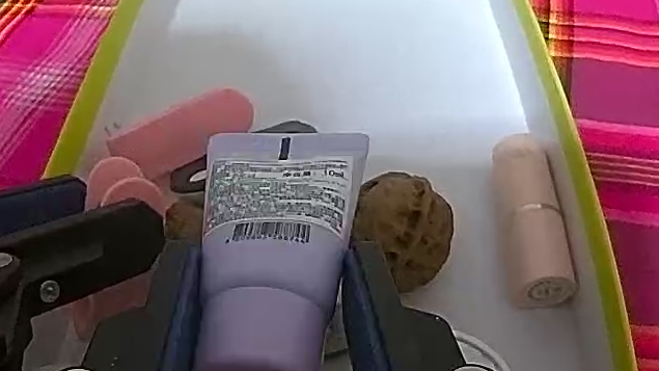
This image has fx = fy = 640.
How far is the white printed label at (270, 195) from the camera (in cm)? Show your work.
True size ≈ 3.0 cm
Endpoints: (206, 195), (348, 197)
Size in pixels = √((348 − 206)² + (197 − 195)²) = 142 px
Depth = focal length × true size / size in pixels = 640 × 3.0 / 142 = 13.5 cm
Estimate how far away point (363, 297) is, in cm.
10.1
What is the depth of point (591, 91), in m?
0.209
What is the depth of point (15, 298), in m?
0.109
